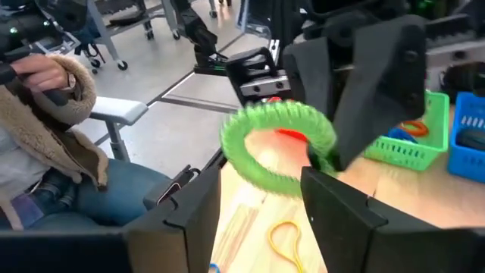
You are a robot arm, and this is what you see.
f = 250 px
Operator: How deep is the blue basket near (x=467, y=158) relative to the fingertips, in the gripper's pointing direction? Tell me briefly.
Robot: Roughly 0.193 metres.
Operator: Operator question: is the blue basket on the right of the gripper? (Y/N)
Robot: Y
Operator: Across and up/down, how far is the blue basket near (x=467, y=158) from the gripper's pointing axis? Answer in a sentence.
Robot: Shift 0.284 metres to the right and 0.086 metres down.
